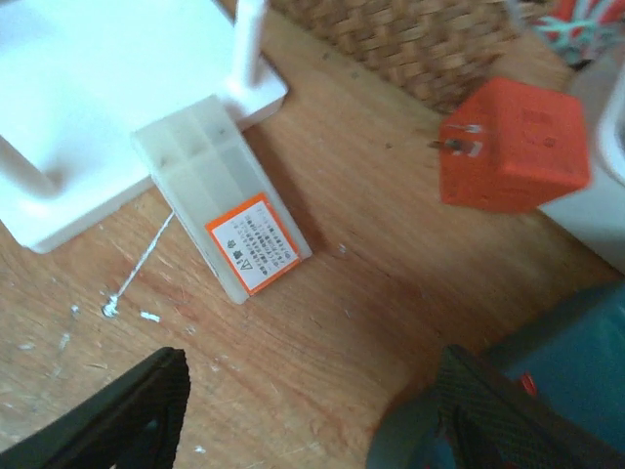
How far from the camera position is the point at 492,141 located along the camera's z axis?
20.6cm

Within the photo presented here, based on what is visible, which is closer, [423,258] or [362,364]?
[362,364]

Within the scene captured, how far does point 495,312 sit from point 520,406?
19.7 centimetres

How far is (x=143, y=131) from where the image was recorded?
0.177 m

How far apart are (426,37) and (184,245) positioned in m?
0.176

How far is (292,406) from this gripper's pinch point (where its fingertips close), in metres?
0.116

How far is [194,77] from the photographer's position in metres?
0.212

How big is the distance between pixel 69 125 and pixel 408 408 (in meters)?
0.223

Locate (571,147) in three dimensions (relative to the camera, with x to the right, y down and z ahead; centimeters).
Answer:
(14.6, -4.7, 20.8)

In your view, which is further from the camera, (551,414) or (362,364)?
(362,364)

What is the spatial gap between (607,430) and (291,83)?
0.295 metres

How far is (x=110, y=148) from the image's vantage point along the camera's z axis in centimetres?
19.1

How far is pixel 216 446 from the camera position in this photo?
0.599 ft

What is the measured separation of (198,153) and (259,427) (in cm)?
13.9

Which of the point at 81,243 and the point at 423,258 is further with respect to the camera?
the point at 423,258

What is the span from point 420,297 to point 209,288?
124 mm

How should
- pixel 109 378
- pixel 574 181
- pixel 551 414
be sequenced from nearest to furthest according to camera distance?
pixel 551 414 → pixel 109 378 → pixel 574 181

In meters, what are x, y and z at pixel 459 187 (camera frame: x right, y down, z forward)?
(0.092, -0.028, 0.233)

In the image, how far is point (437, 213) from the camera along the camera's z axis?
0.247 metres

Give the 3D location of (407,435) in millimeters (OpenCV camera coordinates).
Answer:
(42, 87, 161)

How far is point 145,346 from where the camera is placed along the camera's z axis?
0.186 meters

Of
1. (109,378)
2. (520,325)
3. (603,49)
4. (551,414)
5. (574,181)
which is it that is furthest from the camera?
(603,49)

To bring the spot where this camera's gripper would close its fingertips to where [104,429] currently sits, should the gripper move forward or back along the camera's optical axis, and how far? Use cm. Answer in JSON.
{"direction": "back", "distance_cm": 3.5}

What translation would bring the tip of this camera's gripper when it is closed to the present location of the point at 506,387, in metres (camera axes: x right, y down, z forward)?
(0.035, -0.005, -0.027)

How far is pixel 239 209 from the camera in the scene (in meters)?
0.190

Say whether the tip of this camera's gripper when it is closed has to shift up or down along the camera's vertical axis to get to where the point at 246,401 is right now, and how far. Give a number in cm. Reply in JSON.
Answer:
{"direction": "down", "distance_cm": 5.2}

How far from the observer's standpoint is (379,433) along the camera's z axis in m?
0.195
